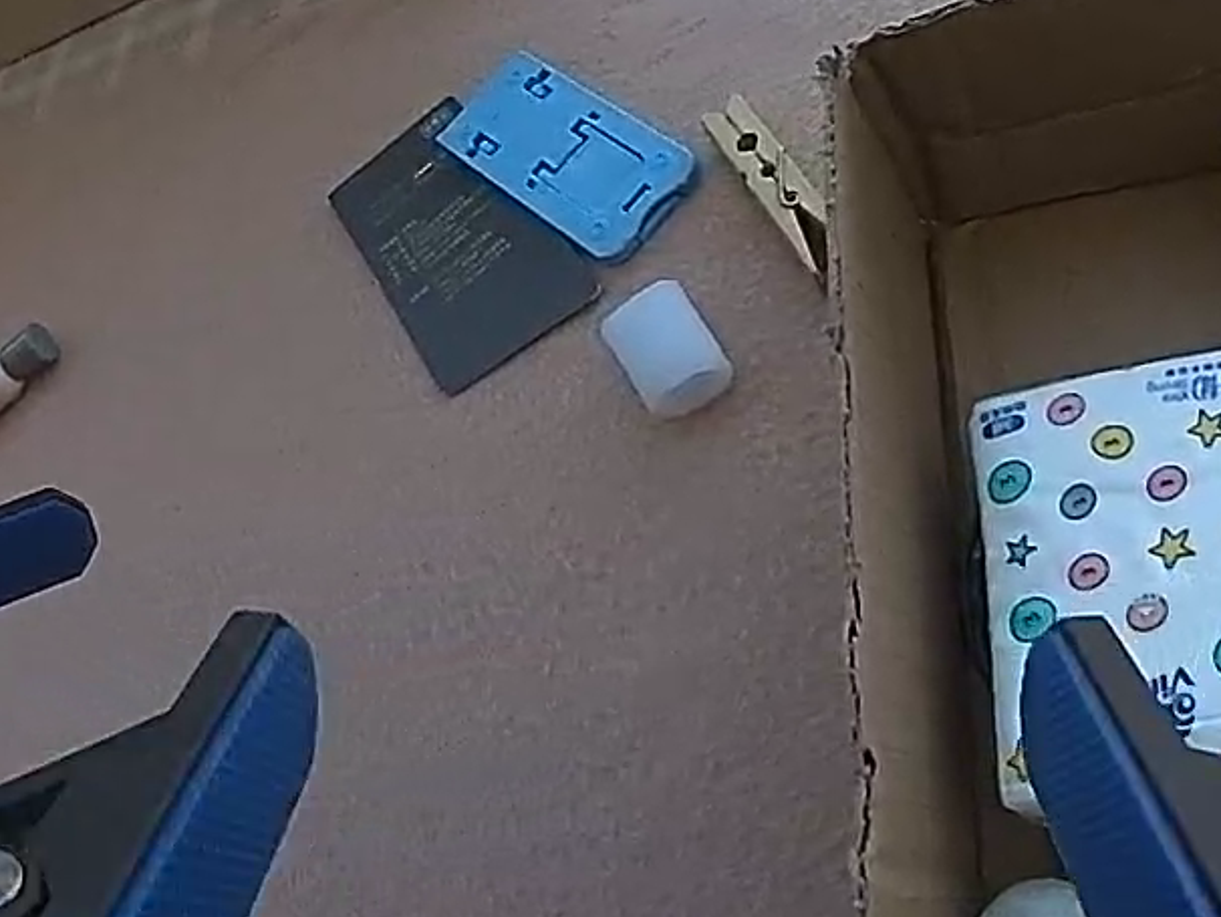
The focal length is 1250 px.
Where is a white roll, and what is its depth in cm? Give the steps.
Pixel: (673, 359)
Edge pixels: (632, 296), (701, 405)
Apparent size = √((701 − 632)² + (405 − 296)²) = 129 px
True size ≈ 3.1 cm
Distance from the camera = focal length × true size / apparent size = 1250 × 3.1 / 129 = 30.0 cm
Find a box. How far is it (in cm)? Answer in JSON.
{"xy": [1042, 214], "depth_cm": 26.3}
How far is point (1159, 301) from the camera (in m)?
0.243
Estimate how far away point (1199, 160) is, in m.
0.248
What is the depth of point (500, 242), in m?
0.333
